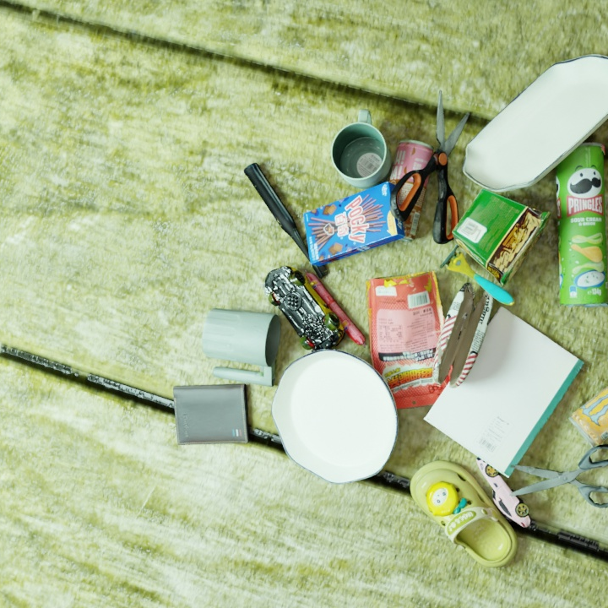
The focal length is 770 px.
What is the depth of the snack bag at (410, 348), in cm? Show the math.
Opposite edges: (403, 276), (409, 408)
Actual span ~ 20.1 cm
Apparent span = sqrt((409 - 403)**2 + (408 - 276)**2) = 132 px
Depth = focal length * actual span / apparent span = 770 * 20.1 / 132 = 117.3 cm
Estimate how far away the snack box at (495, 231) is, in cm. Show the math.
Opposite edges: (547, 211), (499, 284)
Actual span ~ 12.7 cm
Apparent span = sqrt((547 - 499)**2 + (284 - 211)**2) = 87 px
Depth = focal length * actual span / apparent span = 770 * 12.7 / 87 = 112.4 cm
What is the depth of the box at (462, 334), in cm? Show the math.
Opposite edges: (472, 285), (435, 384)
Actual span ~ 15.5 cm
Apparent span = sqrt((472 - 435)**2 + (384 - 285)**2) = 106 px
Depth = focal length * actual span / apparent span = 770 * 15.5 / 106 = 112.6 cm
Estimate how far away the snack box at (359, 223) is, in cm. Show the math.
Opposite edges: (305, 236), (395, 206)
Actual span ~ 14.3 cm
Apparent span = sqrt((395 - 305)**2 + (236 - 206)**2) = 95 px
Depth = focal length * actual span / apparent span = 770 * 14.3 / 95 = 115.9 cm
